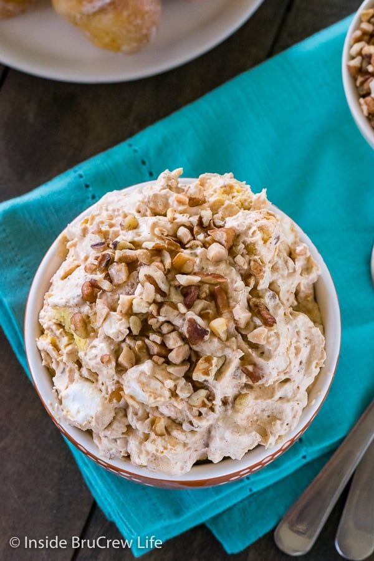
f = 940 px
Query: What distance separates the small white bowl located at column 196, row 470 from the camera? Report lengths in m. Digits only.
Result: 0.440
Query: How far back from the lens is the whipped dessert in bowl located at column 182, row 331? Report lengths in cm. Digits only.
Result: 41.5
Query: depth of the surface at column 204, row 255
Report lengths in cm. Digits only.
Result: 42.0
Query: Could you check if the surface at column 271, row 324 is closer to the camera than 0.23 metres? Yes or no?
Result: No.
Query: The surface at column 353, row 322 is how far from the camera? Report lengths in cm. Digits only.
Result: 54.3
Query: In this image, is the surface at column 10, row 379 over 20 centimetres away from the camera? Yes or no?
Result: Yes.
